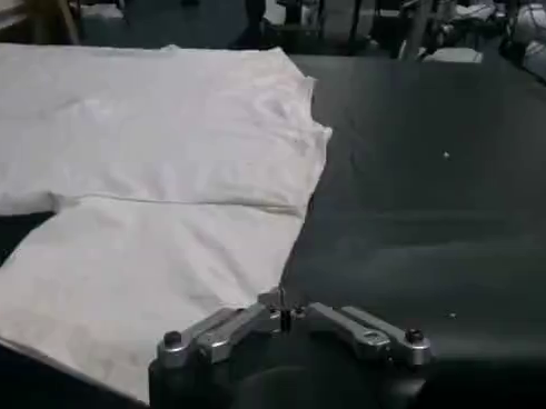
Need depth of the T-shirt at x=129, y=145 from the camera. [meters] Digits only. 0.391
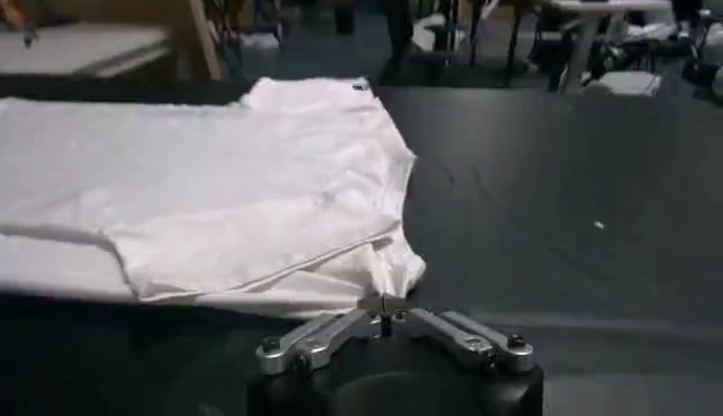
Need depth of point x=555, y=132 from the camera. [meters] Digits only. 0.449
